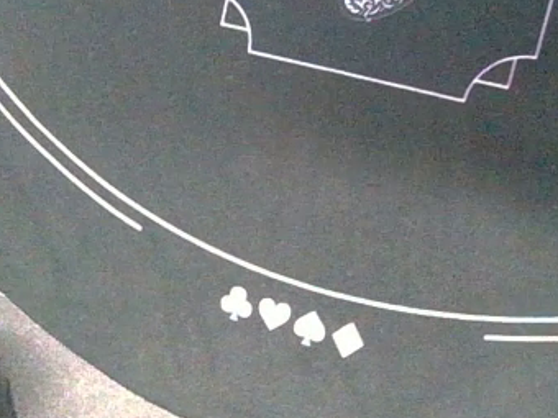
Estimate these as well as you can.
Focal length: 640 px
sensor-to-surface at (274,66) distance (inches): 6.7
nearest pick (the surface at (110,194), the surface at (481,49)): surface at (481,49)
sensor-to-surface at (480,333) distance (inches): 6.5
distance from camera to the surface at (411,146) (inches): 6.4
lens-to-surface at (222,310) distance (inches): 7.2
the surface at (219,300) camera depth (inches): 7.2
